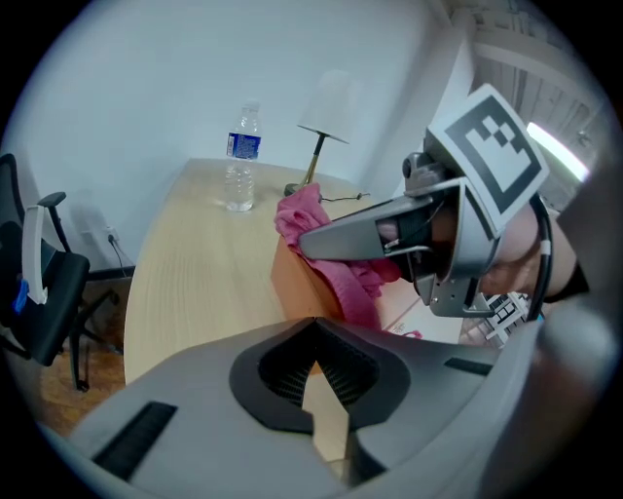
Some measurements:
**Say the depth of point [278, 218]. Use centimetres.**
Roughly 14.3 cm

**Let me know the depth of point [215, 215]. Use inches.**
Roughly 10.7 in

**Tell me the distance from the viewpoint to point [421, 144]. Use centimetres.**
Roughly 81.8 cm

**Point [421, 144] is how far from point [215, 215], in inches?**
Roughly 52.9 in

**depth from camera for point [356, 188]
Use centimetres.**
Roughly 91.4 cm

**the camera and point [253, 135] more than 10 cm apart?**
Yes

